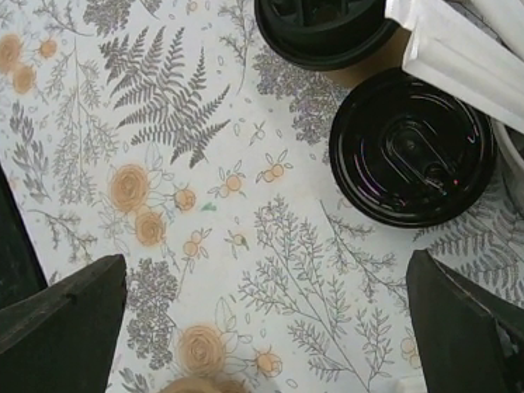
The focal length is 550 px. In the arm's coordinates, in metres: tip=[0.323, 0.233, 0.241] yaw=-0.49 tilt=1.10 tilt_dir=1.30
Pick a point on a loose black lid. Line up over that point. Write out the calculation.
Loose black lid: pixel (412, 146)
Where the gripper would land: (414, 286)
Error right in the image ~ 0.011 m
Error up in the image ~ 0.077 m
Image right, in the arm's axes = (cos(yaw), sin(yaw)) = (cos(-0.49), sin(-0.49)) = (0.882, -0.471)
Image up, in the arm's axes = (-sin(yaw), cos(yaw)) = (0.471, 0.882)
Move = error right * image right + error up * image up = 0.011 * (0.882, -0.471) + 0.077 * (0.471, 0.882) = (0.046, 0.063) m
Target = tip + move = (0.323, 0.233) + (0.046, 0.063) = (0.369, 0.296) m
Distance to move = sqrt(0.046**2 + 0.063**2) = 0.078 m
Lined up before the move (within 0.02 m)? 0.078 >= 0.02, so no
